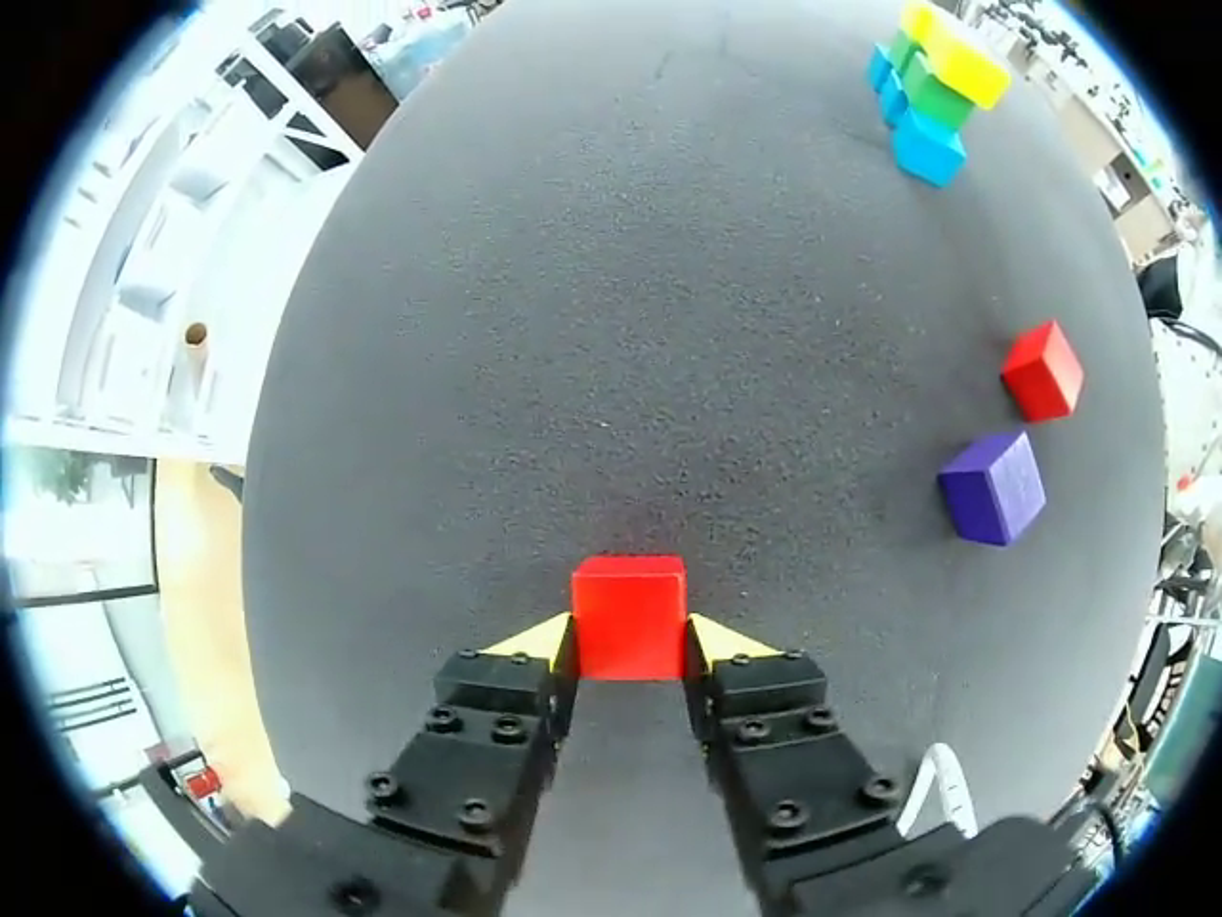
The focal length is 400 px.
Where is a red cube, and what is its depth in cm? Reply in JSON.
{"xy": [629, 616], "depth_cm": 9.6}
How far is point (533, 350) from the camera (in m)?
0.14
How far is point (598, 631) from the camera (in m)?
0.10
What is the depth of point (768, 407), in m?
0.13
